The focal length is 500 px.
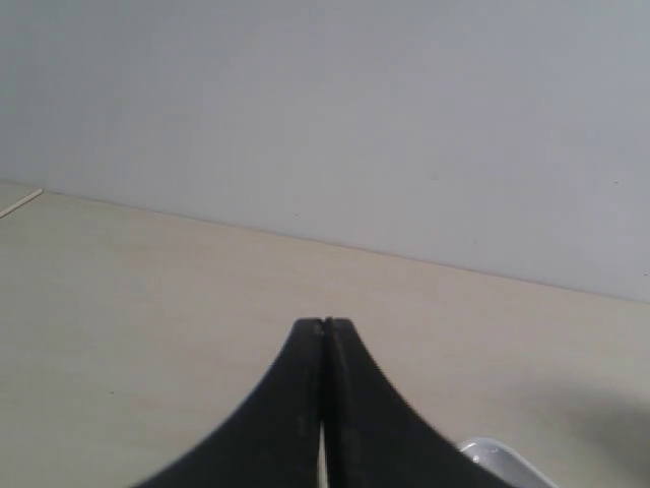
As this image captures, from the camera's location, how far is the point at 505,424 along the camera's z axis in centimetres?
43.6

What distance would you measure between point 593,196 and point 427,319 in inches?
11.14

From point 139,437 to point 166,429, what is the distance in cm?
1.9

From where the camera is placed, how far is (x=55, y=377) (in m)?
0.393

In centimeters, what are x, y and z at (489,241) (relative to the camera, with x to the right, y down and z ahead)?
(22.7, 2.7, 68.8)

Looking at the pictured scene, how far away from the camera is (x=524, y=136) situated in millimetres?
622

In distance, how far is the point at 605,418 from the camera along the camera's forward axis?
0.470 metres

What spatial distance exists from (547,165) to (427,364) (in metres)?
0.313

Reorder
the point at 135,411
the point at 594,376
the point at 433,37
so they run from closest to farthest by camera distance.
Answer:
the point at 135,411 < the point at 594,376 < the point at 433,37

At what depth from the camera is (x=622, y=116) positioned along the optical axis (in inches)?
23.74

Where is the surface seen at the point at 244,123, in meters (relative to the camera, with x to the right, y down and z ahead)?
(-0.100, -0.124, 0.636)

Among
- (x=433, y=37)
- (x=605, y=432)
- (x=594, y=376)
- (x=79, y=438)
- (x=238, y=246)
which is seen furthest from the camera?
(x=238, y=246)

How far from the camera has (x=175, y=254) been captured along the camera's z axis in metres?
0.602

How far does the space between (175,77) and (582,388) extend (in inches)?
22.41

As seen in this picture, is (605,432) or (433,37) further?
(433,37)

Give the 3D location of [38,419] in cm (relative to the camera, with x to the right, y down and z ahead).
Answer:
(-20.0, 13.9, 35.4)

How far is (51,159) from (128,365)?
1.257 ft

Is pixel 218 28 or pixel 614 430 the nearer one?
pixel 614 430

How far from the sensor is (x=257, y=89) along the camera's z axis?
616 millimetres

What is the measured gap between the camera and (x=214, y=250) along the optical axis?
628 millimetres

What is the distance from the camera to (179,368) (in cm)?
42.6

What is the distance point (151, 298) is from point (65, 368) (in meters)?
0.119
